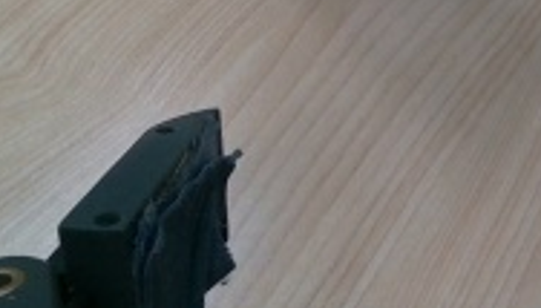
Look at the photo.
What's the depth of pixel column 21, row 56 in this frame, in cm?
20.9cm
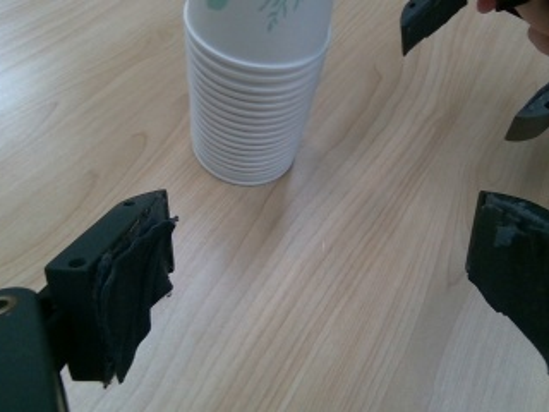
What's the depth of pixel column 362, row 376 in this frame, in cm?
19.6cm
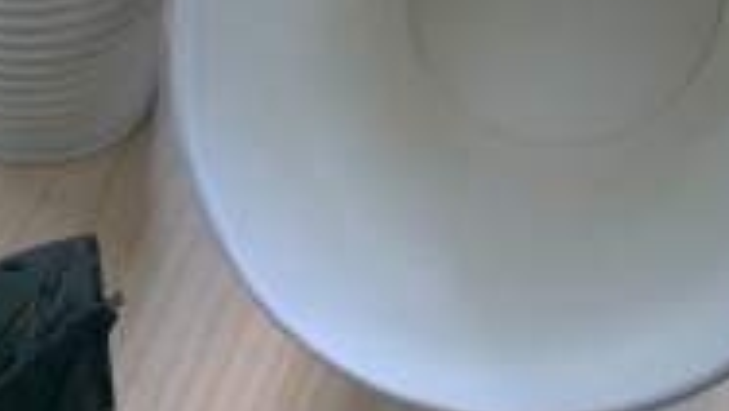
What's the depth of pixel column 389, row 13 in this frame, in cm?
12.3cm
